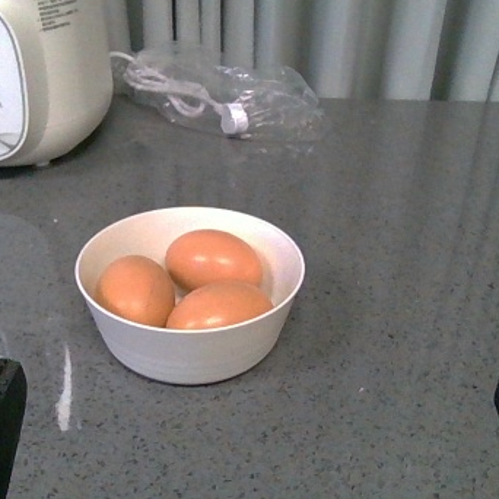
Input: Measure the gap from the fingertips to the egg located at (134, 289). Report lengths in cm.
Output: It's 20 centimeters.
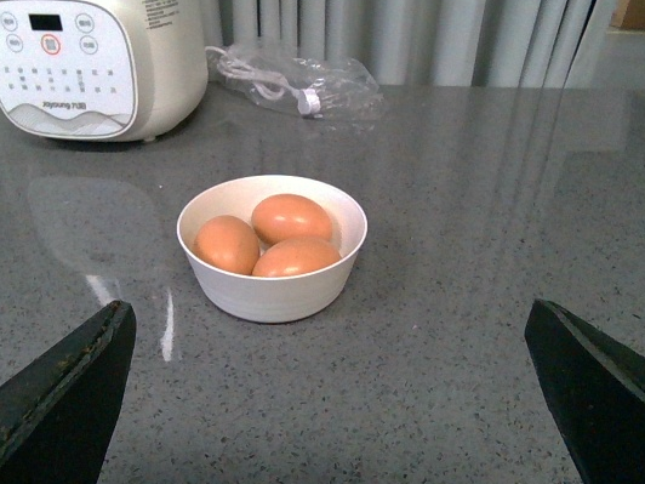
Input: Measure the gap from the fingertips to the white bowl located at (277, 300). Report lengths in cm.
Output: It's 17 centimeters.
